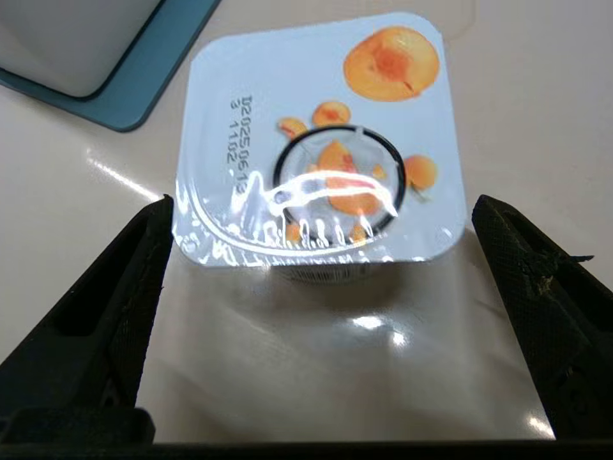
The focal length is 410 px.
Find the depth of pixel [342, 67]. 4.1 inches
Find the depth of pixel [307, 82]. 4.1 inches
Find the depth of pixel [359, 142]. 3.8 inches
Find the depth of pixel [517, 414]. 5.1 inches
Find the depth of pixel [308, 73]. 4.2 inches
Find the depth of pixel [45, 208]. 6.8 inches
